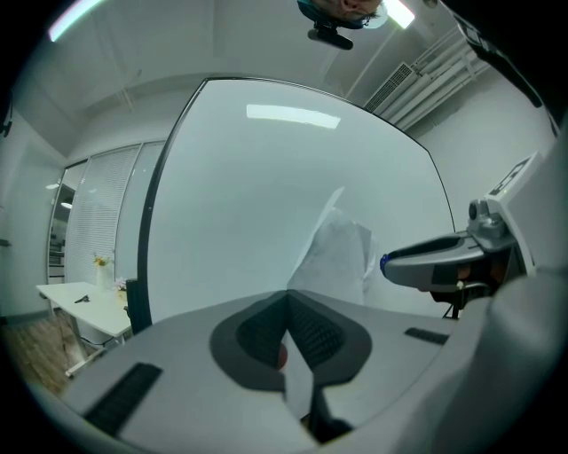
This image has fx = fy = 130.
**Question:** camera to the large glossy whiteboard @ (265, 195) distance pls
[A] 0.153 metres [B] 0.221 metres [C] 0.106 metres
**Answer:** B

**Question:** camera to the surface at (220, 183) distance pls
[A] 0.398 metres [B] 0.209 metres
**Answer:** B

**Question:** camera to the surface at (337, 119) distance pls
[A] 0.564 metres [B] 0.971 metres [C] 1.673 metres [D] 0.327 metres
**Answer:** D

**Question:** camera to the surface at (165, 199) distance pls
[A] 0.039 metres [B] 0.018 metres [C] 0.182 metres [D] 0.084 metres
**Answer:** C

**Question:** camera to the surface at (378, 186) distance pls
[A] 0.587 metres [B] 0.293 metres
**Answer:** B

**Question:** camera to the surface at (233, 180) distance pls
[A] 0.075 metres [B] 0.365 metres [C] 0.127 metres [D] 0.216 metres
**Answer:** D

**Question:** Of the surface at (255, 141) and the surface at (167, 198), which has the smaller depth?
[A] the surface at (255, 141) [B] the surface at (167, 198)
**Answer:** B

**Question:** Any idea how far the surface at (220, 183) is from the large glossy whiteboard @ (265, 195)?
[A] 0.080 metres [B] 0.042 metres [C] 0.155 metres [D] 0.298 metres
**Answer:** A

